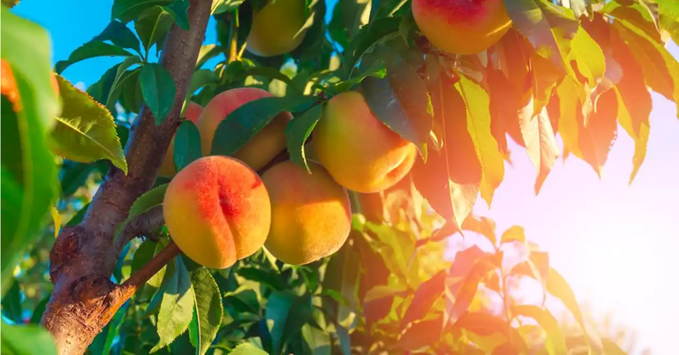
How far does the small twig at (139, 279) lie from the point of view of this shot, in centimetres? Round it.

approx. 61 centimeters

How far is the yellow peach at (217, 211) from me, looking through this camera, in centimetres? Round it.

approx. 60 centimeters

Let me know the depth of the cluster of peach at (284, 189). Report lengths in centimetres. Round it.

approx. 64 centimeters

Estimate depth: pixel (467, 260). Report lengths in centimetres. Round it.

approx. 78 centimeters

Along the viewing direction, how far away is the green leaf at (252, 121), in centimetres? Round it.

approx. 64 centimeters

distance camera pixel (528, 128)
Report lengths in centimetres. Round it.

approx. 66 centimeters

